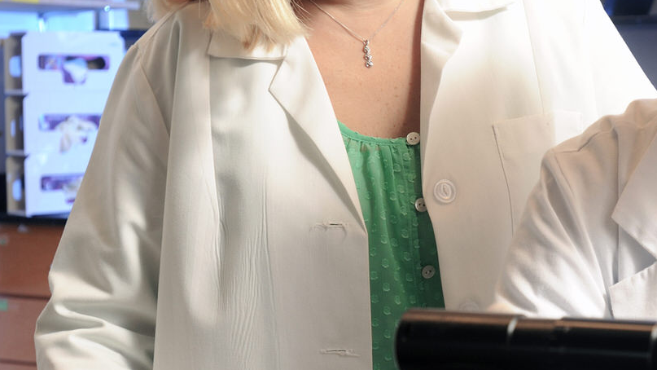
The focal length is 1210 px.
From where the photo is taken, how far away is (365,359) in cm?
153

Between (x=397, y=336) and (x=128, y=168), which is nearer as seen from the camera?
(x=397, y=336)

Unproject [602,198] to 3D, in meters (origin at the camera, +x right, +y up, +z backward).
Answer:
(0.30, -0.02, -1.30)

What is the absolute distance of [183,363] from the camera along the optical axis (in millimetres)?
1563

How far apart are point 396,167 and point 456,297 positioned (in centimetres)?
21

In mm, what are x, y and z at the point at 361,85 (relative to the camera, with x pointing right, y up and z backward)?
(46, 137, -1676)

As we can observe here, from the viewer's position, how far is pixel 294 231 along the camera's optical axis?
1.57 meters

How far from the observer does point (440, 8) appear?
1.65 meters

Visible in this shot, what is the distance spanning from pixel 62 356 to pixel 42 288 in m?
3.05

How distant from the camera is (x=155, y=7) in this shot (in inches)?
68.8

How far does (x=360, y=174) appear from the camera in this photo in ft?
5.26

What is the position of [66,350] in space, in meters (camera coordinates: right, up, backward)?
(-0.31, -0.20, -1.54)

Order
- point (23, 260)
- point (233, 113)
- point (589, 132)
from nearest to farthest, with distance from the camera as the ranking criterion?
point (589, 132), point (233, 113), point (23, 260)

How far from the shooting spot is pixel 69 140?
15.5 ft

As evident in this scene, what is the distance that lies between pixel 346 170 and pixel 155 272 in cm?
29

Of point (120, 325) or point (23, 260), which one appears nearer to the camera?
point (120, 325)

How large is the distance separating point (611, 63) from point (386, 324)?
0.50 m

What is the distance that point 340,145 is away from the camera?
62.5 inches

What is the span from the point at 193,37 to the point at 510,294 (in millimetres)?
630

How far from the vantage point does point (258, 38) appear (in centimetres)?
163

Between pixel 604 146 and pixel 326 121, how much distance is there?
0.40m

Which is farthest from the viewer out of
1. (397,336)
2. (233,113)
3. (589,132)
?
(233,113)
